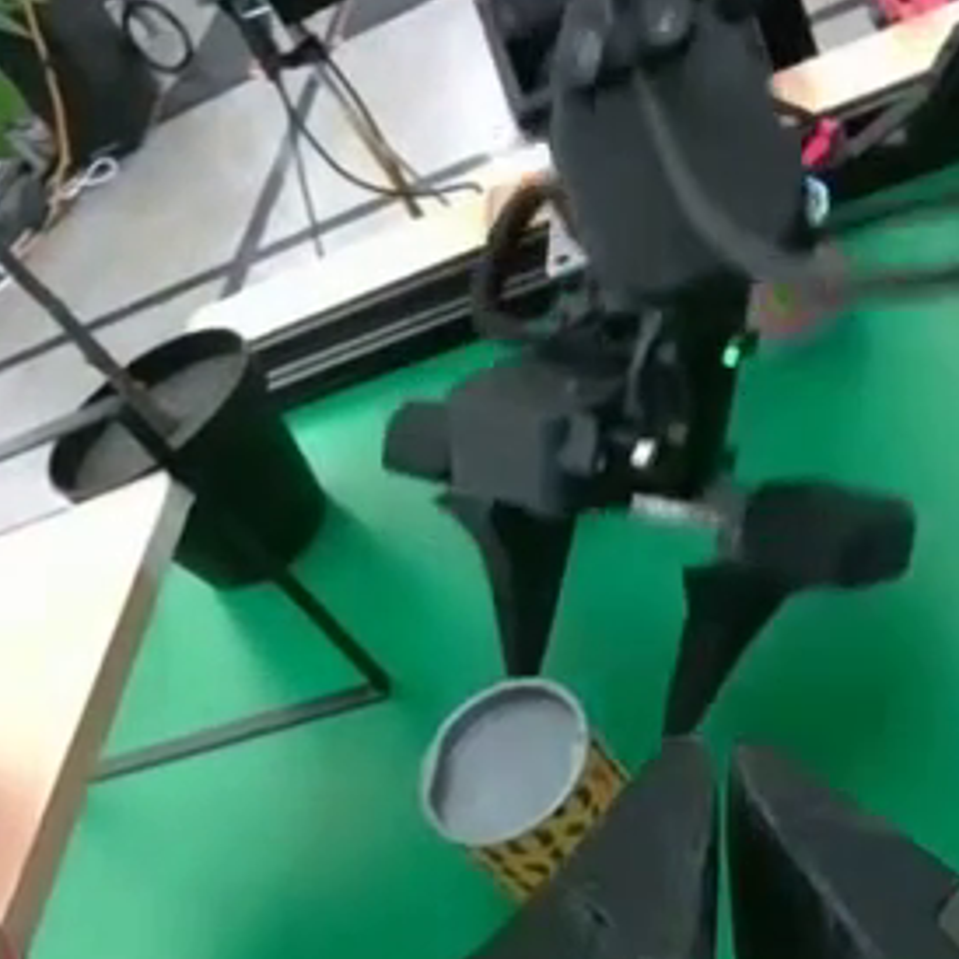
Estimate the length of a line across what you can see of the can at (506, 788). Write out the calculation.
Real size ≈ 6.2 cm
Endpoints: (456, 846), (581, 704)
Apparent size = √((581 − 456)² + (846 − 704)²) = 189 px
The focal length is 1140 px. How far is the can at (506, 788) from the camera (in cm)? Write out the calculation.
Distance from the camera = focal length × real size / apparent size = 1140 × 6.2 / 189 = 37.4 cm
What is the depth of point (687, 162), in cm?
27.4
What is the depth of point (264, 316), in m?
0.796
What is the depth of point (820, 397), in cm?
51.5
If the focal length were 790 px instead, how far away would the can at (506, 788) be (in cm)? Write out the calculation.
Distance from the camera = focal length × real size / apparent size = 790 × 6.2 / 189 = 25.9 cm
